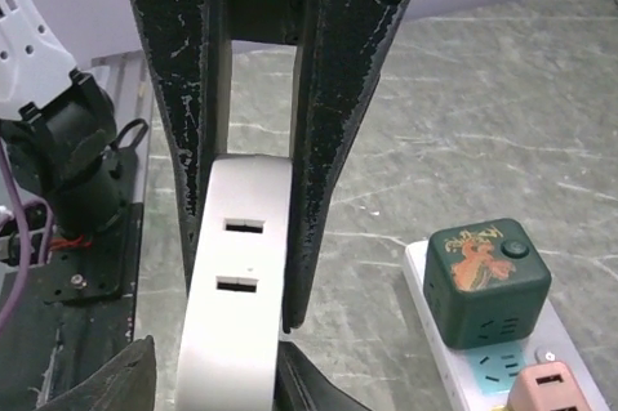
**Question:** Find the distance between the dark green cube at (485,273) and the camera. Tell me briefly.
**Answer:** Measured from the camera, the dark green cube at (485,273) is 32.1 centimetres away.

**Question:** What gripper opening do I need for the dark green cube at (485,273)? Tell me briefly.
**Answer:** The real-world width of the dark green cube at (485,273) is close to 7.4 centimetres.

